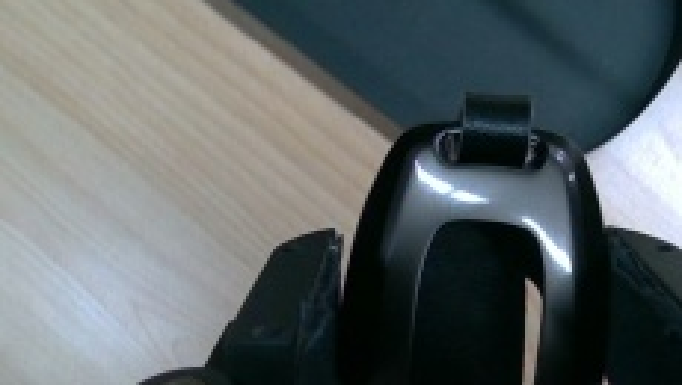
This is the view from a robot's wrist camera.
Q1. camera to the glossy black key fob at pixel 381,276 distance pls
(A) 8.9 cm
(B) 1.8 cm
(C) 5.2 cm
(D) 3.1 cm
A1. A

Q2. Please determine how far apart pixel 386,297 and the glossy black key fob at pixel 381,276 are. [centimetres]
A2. 0.3 cm.

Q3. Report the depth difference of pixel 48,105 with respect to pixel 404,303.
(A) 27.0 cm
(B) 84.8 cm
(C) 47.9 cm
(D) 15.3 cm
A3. A

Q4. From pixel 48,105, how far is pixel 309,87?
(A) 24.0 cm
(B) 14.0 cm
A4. B

